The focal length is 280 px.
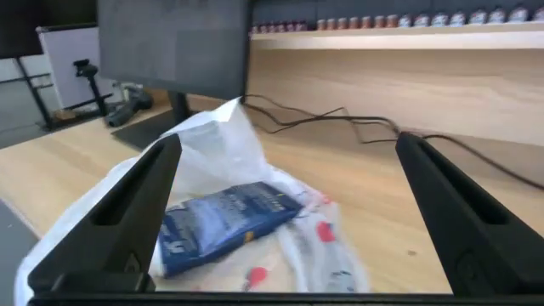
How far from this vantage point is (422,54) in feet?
1.498

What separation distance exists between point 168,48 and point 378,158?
1.336 feet

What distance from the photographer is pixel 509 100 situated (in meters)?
0.421

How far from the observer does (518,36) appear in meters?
0.320

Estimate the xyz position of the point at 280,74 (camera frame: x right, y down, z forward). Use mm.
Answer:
(20, -176, 613)

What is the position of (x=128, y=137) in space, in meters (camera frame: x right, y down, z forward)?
(-0.312, -0.039, 0.609)

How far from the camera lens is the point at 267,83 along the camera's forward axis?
0.646 metres

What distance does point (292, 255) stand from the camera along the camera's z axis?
0.863ft

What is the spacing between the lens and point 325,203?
31.7cm

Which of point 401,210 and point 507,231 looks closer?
point 507,231

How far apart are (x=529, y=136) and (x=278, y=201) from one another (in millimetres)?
406

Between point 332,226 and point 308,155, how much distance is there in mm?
193

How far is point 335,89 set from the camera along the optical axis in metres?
0.564

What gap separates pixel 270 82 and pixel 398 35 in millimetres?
310

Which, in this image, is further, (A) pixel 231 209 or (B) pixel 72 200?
(B) pixel 72 200

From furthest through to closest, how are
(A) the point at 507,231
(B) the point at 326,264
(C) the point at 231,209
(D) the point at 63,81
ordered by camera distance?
(D) the point at 63,81 → (C) the point at 231,209 → (B) the point at 326,264 → (A) the point at 507,231

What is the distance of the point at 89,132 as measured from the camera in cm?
69.4

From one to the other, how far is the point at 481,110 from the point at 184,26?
19.76 inches

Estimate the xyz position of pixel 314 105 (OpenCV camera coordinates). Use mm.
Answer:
(93, -106, 606)

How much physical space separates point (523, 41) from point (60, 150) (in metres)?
0.812

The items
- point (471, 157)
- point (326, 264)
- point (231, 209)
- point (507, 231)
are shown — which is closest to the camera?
point (507, 231)

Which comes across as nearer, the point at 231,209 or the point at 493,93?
the point at 231,209

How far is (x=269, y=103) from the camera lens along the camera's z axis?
26.15 inches
